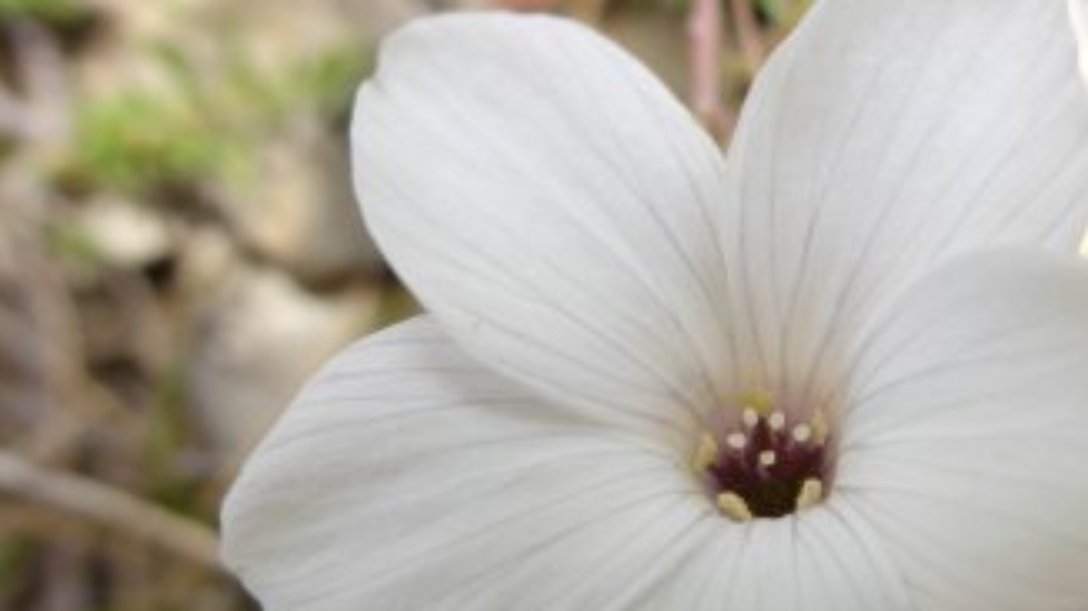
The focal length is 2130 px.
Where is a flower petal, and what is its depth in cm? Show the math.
Location: (448, 515)
Edges: (228, 499), (712, 515)
Apparent span = sqrt((712 - 228)^2 + (515 - 499)^2) = 484 px
Real span: about 1.6 cm
Distance = focal length * real span / apparent span = 2130 * 1.6 / 484 = 7.0 cm
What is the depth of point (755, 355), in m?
0.079
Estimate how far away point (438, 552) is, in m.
0.072
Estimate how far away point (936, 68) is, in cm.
7.3
